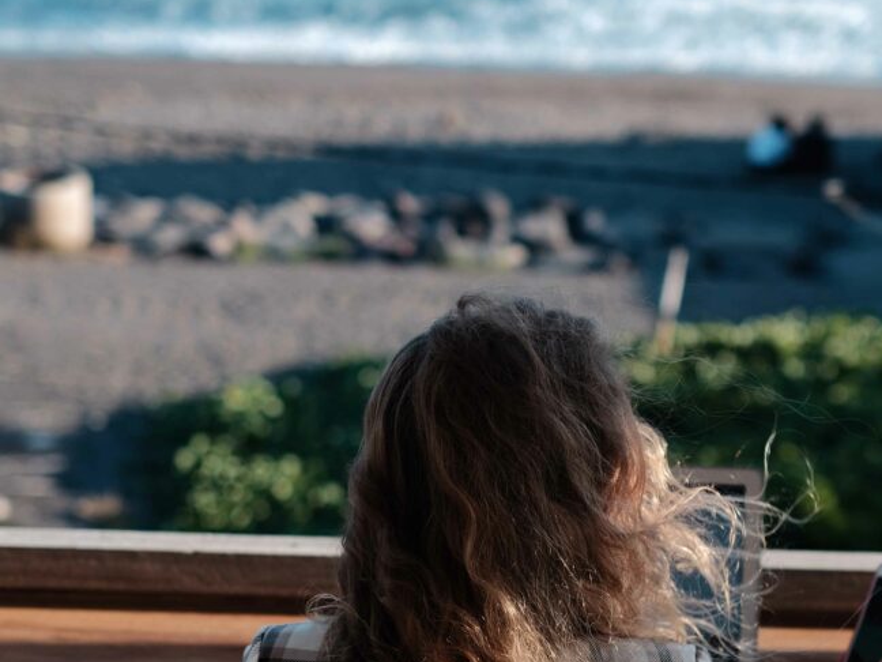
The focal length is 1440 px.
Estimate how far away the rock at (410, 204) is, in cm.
1168.0
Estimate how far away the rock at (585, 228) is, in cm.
1119.5
